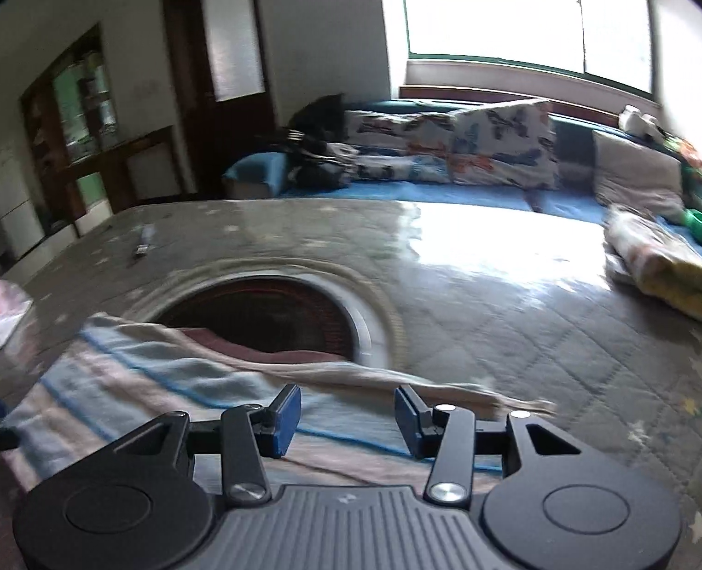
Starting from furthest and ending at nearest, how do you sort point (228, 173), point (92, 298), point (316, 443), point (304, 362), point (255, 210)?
point (228, 173) → point (255, 210) → point (92, 298) → point (304, 362) → point (316, 443)

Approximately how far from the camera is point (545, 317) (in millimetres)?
272

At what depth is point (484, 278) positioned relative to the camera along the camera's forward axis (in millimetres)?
329

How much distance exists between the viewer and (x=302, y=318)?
1.011ft

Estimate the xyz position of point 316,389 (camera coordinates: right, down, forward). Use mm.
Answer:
(-24, 71, 224)

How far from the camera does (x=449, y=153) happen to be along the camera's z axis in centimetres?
162.9

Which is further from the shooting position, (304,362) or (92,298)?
(92,298)

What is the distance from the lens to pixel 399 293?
0.32 metres

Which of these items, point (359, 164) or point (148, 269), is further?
point (359, 164)

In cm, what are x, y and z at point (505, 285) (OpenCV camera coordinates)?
(15.4, -0.1, 31.6)

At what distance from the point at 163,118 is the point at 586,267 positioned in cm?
302.5

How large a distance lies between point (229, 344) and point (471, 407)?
201mm

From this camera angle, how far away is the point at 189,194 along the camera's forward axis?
265.8 centimetres

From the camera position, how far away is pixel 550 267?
0.34m

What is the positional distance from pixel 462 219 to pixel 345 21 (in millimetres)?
1898

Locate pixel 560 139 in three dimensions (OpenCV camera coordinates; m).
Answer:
(1.129, -0.812, 1.469)

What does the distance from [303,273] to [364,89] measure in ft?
6.14

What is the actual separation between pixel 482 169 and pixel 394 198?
536 mm

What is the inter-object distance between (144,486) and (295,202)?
539mm

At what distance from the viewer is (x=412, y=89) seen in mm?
1925

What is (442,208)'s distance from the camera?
481 mm

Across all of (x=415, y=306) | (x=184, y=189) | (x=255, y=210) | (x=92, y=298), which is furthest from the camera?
(x=184, y=189)

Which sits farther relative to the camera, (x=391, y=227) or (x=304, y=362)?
(x=391, y=227)
